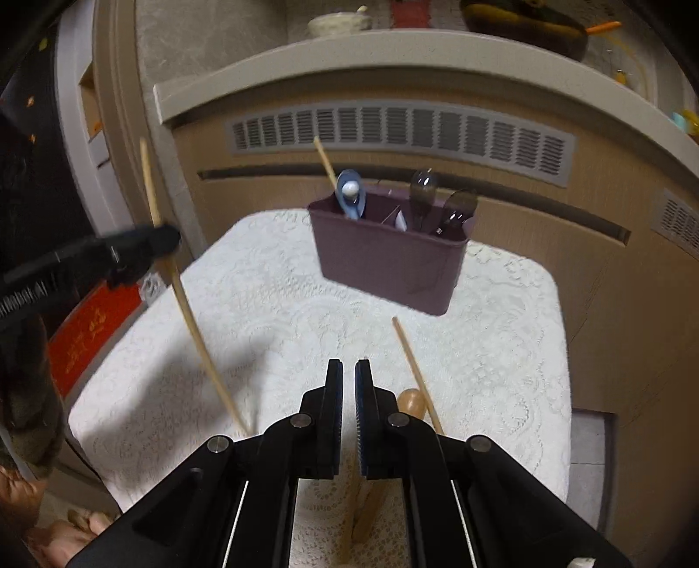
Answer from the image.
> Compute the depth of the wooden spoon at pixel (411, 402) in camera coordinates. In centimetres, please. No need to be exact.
It's 22 centimetres away.
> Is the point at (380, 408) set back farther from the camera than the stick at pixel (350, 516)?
Nope
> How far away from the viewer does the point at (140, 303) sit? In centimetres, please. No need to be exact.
115 centimetres.
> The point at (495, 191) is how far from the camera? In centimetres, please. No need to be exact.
Around 33 centimetres.
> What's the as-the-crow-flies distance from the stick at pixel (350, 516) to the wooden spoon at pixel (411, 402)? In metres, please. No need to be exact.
About 0.11 metres apart.
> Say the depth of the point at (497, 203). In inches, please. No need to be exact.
The point at (497, 203) sits about 13 inches away.
